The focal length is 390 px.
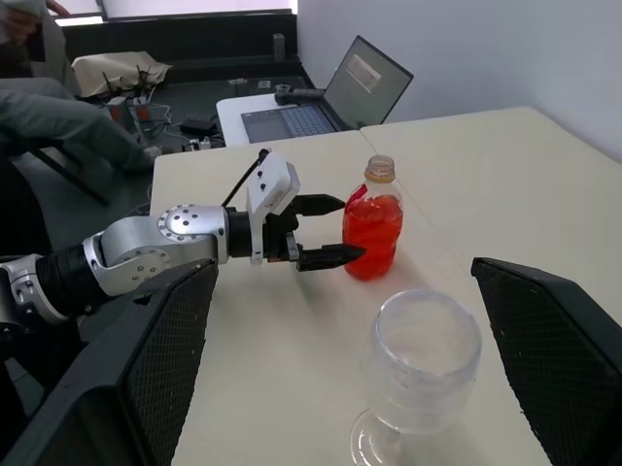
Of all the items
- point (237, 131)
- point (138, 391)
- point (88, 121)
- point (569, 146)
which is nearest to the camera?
point (138, 391)

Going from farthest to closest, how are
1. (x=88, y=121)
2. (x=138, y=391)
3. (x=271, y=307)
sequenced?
(x=88, y=121)
(x=271, y=307)
(x=138, y=391)

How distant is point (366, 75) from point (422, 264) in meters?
0.661

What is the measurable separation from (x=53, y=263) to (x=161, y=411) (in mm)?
323

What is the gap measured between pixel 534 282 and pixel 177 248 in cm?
30.5

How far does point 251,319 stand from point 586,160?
0.630 metres

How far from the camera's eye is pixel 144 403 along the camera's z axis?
64mm

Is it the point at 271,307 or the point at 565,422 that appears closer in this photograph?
the point at 565,422

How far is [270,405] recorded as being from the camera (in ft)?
1.168

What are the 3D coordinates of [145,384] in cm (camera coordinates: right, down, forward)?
(-2.7, 2.6, 6.4)

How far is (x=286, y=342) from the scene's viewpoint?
402 mm

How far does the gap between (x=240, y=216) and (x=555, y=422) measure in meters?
0.327

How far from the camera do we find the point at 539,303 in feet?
0.252

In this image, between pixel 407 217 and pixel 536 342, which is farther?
pixel 407 217

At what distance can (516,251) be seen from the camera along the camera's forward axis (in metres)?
0.495

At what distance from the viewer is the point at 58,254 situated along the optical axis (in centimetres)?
33.4

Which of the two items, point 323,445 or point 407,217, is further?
point 407,217

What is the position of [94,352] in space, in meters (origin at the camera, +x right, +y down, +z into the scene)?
(-0.034, 0.020, 0.063)

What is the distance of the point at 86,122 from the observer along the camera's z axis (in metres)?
1.424

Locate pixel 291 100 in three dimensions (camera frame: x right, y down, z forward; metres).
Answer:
(-0.040, -0.389, 1.132)

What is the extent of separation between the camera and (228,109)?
1114 millimetres

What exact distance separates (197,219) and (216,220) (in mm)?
17

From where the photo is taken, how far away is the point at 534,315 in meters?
0.078
